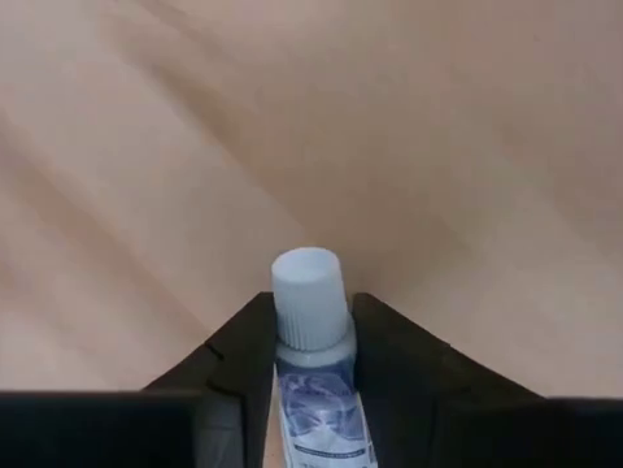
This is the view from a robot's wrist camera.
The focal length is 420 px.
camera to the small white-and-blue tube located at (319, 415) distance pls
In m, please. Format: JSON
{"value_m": 0.100}
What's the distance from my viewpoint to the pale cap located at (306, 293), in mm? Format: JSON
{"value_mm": 92}
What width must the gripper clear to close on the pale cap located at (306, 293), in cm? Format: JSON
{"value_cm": 1.6}
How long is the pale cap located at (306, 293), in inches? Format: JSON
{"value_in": 0.9}
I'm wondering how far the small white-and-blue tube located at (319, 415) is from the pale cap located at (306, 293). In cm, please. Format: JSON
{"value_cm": 3.2}
